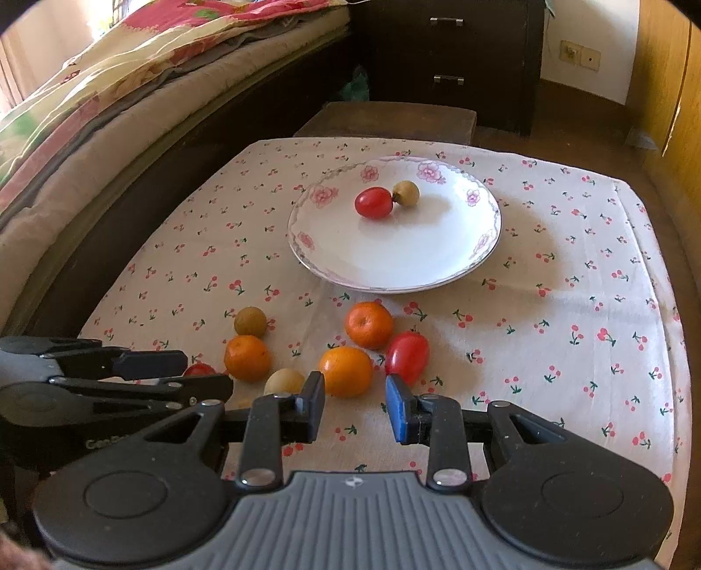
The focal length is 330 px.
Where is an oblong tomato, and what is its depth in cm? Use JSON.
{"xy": [406, 358], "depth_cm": 20.3}
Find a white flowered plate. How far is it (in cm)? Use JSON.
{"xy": [394, 259], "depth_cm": 27.4}
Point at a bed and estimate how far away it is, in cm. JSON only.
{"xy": [110, 110], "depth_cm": 28.2}
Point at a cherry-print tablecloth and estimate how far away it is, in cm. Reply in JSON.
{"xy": [548, 351], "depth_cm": 20.9}
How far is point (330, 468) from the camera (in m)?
0.19
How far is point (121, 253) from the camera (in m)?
0.34
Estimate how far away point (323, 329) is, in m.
0.25
